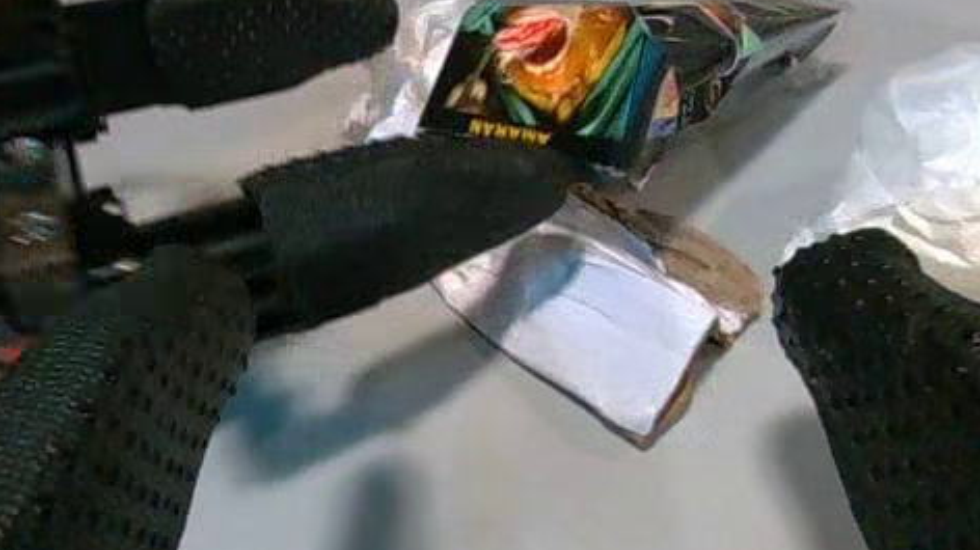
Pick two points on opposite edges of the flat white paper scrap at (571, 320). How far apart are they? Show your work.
Actual size ≈ 3.1 cm
Edge pixels: (534, 375), (630, 236)
Apparent size = sqrt((630 - 534)^2 + (375 - 236)^2) = 169 px
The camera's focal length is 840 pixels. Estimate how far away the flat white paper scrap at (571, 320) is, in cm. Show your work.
Distance = focal length * actual size / apparent size = 840 * 3.1 / 169 = 15.4 cm
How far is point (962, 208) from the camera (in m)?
0.136
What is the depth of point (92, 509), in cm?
6.5
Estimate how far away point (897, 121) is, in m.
0.147
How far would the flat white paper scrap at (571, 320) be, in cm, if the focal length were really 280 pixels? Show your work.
Distance = focal length * actual size / apparent size = 280 * 3.1 / 169 = 5.1 cm
